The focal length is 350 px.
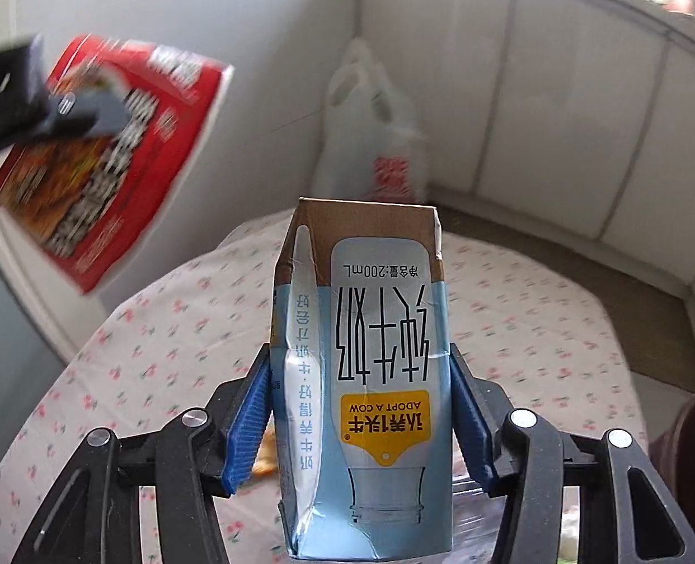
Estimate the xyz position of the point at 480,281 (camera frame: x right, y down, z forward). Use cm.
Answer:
(16.3, 0.0, 40.4)

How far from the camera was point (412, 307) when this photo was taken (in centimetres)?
10.3

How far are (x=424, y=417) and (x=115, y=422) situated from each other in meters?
0.301

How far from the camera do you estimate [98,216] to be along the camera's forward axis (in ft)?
0.381

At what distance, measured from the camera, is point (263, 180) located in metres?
0.701

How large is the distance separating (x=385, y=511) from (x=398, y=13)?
946 millimetres

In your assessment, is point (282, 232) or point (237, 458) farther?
point (282, 232)

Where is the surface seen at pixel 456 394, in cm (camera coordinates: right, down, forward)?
(3.2, 3.3, 9.4)

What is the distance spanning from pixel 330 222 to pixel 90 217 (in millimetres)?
103

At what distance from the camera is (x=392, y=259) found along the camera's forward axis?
107 mm

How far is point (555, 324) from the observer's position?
13.96 inches

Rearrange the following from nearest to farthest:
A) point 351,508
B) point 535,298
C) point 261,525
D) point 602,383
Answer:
point 351,508
point 261,525
point 602,383
point 535,298

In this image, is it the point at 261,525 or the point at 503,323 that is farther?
the point at 503,323

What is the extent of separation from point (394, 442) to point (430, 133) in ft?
2.966

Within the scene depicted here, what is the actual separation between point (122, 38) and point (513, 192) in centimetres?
93.9

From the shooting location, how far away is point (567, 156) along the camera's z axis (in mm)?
703

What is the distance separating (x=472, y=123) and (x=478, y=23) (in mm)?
269

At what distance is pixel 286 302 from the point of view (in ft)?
0.339

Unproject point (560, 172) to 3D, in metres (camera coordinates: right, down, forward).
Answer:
(0.549, -0.280, 0.738)

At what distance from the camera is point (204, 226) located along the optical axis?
1.951 feet

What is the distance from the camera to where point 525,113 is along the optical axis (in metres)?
0.692

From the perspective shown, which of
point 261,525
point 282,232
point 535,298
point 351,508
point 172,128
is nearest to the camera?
point 351,508

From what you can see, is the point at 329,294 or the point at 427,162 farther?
the point at 427,162
